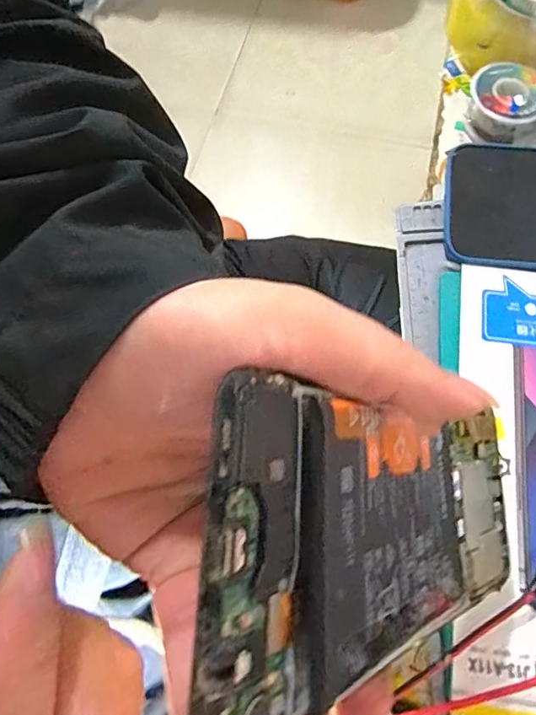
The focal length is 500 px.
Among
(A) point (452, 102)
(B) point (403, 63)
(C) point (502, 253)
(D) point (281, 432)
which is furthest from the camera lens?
(B) point (403, 63)

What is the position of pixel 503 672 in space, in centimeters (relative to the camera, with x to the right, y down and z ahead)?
(10.2, 12.8, 23.0)

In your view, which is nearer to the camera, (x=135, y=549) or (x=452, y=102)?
(x=135, y=549)

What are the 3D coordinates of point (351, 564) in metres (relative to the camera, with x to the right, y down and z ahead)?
(0.022, 0.047, 0.132)

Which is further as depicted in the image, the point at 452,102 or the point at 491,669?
the point at 452,102

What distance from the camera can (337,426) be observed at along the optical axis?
0.13 meters

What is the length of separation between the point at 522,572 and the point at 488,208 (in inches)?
7.51

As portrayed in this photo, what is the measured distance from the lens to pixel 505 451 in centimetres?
25.0

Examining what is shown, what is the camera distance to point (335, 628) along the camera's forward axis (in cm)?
12.6

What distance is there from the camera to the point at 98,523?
0.16 metres

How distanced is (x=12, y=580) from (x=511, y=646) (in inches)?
7.84

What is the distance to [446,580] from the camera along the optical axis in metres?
0.17

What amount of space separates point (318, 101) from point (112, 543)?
1267mm

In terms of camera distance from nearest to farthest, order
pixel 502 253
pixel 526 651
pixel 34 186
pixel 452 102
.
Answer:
pixel 34 186 < pixel 526 651 < pixel 502 253 < pixel 452 102

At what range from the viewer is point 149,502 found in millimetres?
163

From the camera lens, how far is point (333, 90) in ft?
3.92

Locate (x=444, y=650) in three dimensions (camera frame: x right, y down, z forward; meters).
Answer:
(0.080, 0.122, 0.240)

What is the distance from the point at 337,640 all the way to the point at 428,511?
5.9 centimetres

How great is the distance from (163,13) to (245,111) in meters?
0.46

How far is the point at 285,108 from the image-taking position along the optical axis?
1202 mm

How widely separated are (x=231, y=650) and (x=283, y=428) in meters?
0.04

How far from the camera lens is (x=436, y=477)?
0.18 m

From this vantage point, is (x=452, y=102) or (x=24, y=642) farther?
(x=452, y=102)
